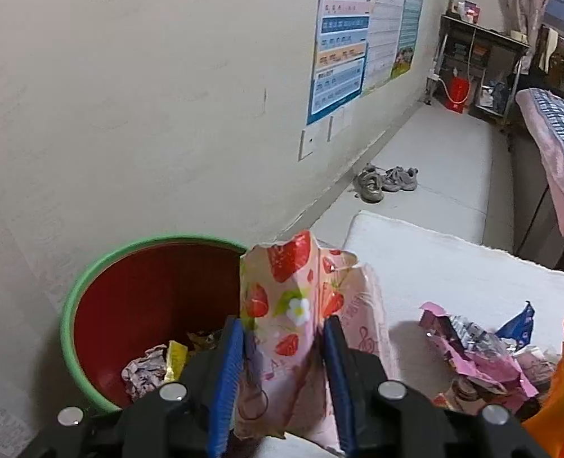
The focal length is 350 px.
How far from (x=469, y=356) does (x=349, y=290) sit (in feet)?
0.78

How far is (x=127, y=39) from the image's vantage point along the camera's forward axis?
348 mm

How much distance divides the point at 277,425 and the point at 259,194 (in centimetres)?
72.1

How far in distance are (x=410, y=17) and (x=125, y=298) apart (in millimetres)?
1612

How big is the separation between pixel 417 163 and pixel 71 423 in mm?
1737

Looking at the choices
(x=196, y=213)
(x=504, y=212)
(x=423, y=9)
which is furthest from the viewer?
(x=423, y=9)

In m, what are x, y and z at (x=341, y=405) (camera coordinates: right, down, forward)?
(0.015, 0.043, 0.077)

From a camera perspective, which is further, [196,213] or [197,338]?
[196,213]

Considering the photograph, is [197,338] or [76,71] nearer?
[76,71]

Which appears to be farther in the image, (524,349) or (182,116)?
(182,116)

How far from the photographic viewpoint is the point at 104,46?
0.33 m

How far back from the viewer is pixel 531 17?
1760 millimetres

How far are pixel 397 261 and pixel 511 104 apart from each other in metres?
2.50

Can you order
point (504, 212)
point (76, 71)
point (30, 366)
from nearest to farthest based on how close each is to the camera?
point (76, 71) < point (30, 366) < point (504, 212)

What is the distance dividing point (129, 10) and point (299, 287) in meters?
0.40

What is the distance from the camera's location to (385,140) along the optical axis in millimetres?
1684

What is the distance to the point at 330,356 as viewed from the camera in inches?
3.81

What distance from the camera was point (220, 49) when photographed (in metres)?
0.50

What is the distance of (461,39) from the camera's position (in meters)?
2.15

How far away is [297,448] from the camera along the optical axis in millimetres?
252

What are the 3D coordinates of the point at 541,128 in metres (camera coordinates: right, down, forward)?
(1.136, -0.455, 1.157)

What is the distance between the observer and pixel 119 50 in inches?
13.69

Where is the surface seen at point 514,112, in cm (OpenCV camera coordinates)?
(176.3, -90.7, 209.7)
